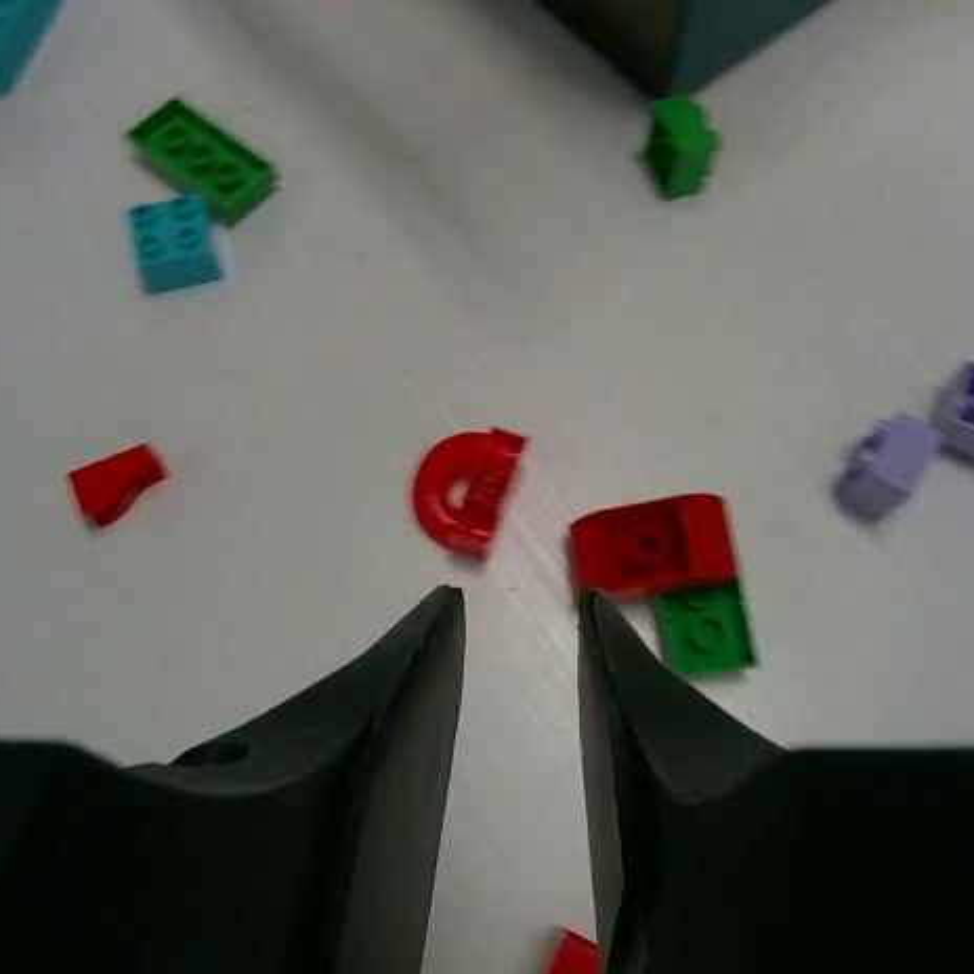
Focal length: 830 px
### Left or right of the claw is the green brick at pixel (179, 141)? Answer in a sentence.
To bring the tool in line with the green brick at pixel (179, 141), nudge it left.

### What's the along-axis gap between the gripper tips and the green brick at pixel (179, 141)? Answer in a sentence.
The approach-axis offset between the TCP and the green brick at pixel (179, 141) is 29.0 centimeters.

